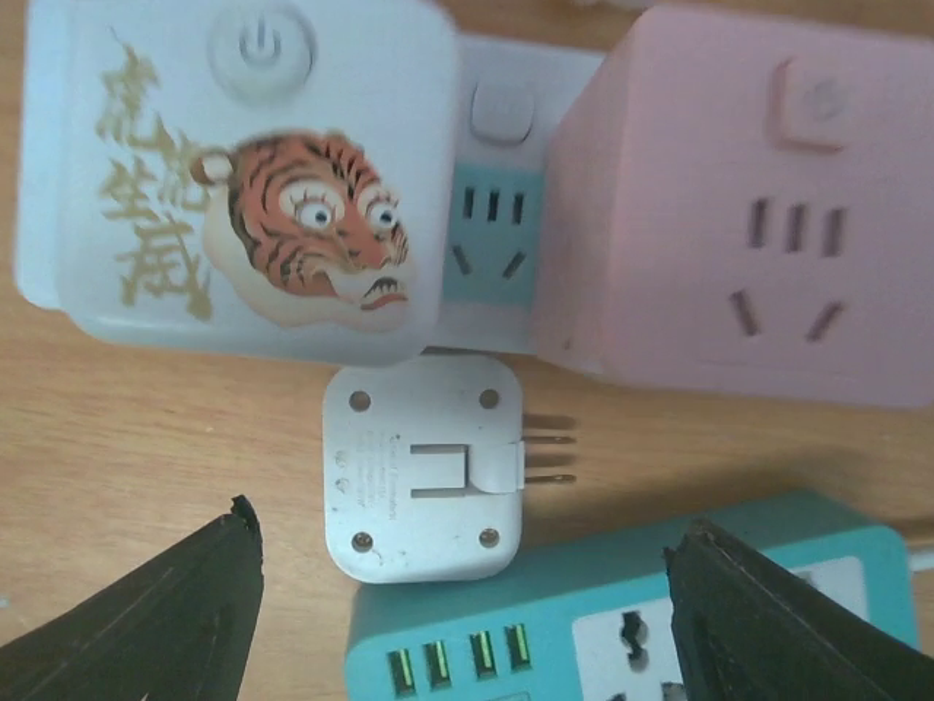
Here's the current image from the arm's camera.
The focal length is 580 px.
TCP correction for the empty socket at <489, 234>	right 0.5 cm; up 3.4 cm
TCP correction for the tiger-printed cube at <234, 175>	left 3.4 cm; up 5.8 cm
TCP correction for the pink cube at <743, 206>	right 4.3 cm; up 5.3 cm
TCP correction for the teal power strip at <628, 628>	right 4.4 cm; down 6.4 cm
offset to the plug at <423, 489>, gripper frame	left 1.2 cm; down 3.5 cm; forward 5.7 cm
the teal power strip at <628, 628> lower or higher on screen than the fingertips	lower
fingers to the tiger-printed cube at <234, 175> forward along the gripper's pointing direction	1.3 cm
